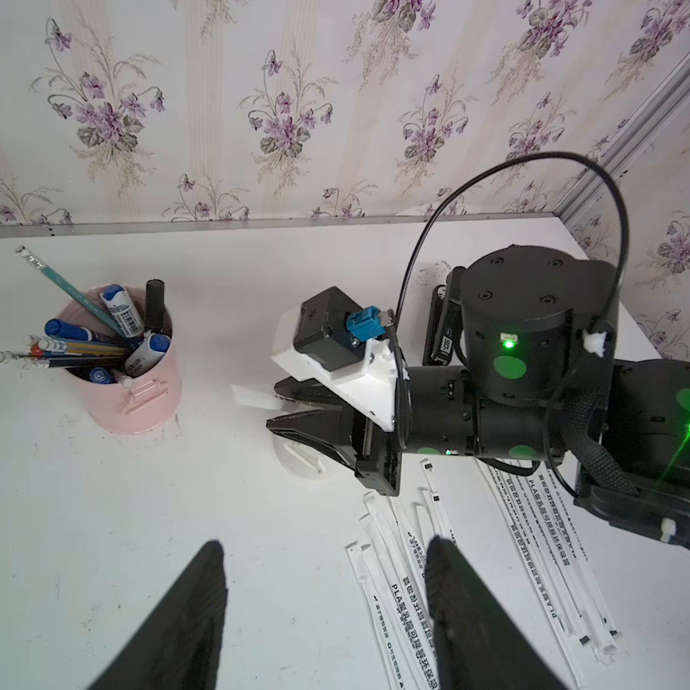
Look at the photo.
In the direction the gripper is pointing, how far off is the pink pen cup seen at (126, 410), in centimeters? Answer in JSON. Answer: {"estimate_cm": 21.3}
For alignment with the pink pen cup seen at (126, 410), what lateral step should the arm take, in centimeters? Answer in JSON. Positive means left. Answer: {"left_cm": 18.2}
